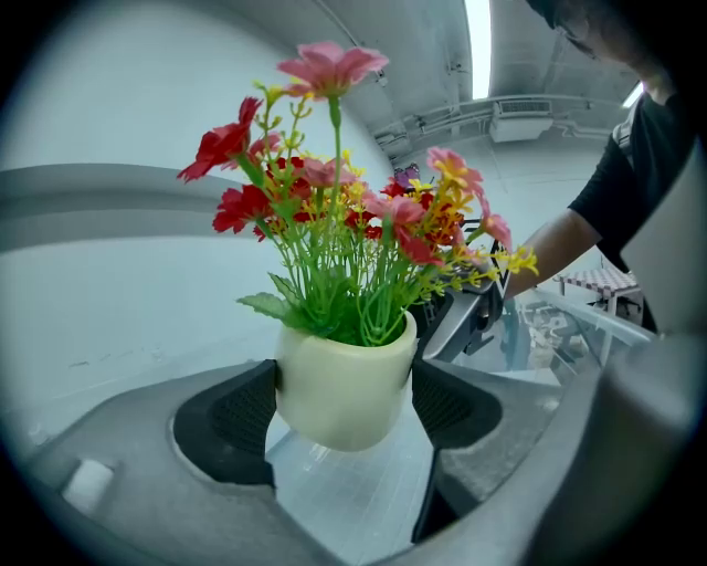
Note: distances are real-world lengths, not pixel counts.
dist the spot at pixel (470, 286) to the spot at pixel (224, 324) = 0.71 m
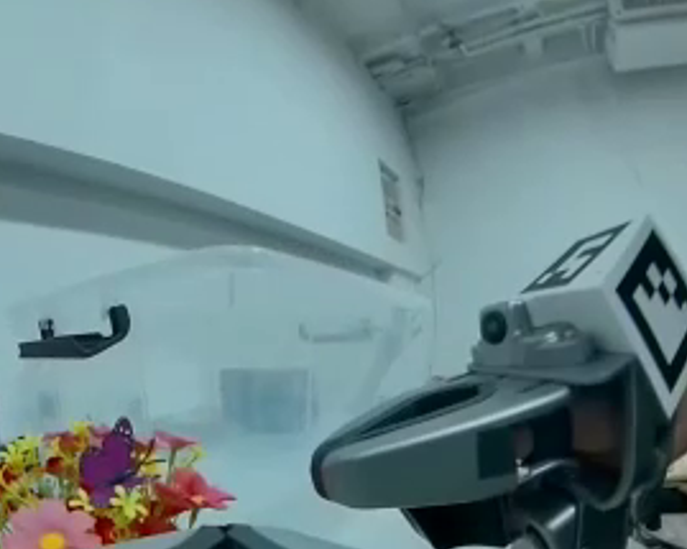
dist the spot at pixel (353, 205) to the spot at pixel (432, 39) = 1.50 m
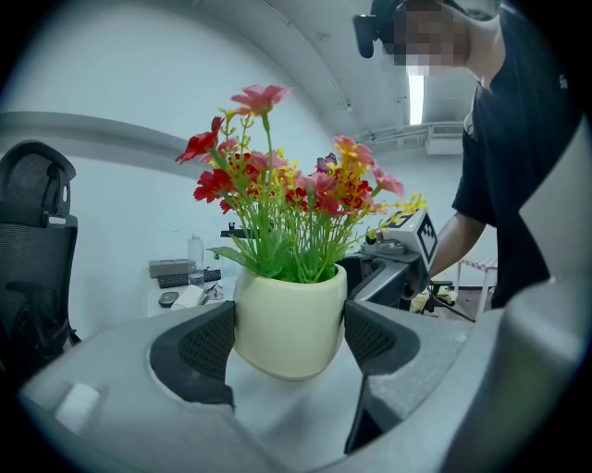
dist the spot at pixel (297, 154) to the pot at (289, 318) = 1.59 m
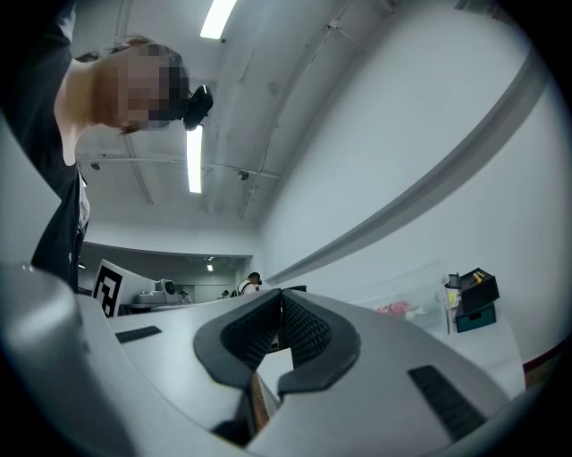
dist the spot at pixel (203, 227) to the spot at pixel (231, 181) = 1.35 m
